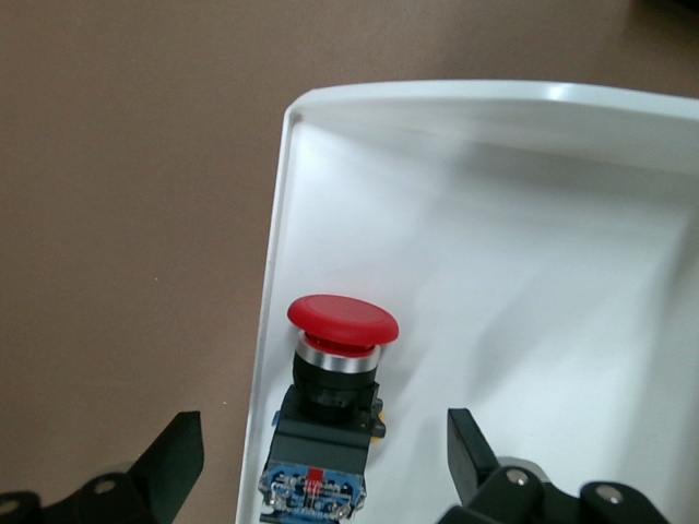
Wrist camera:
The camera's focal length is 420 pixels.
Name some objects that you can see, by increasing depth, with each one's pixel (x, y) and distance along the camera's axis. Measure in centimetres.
- red emergency stop button: [347, 326]; 13.6 cm
- white plastic tray: [533, 248]; 15.6 cm

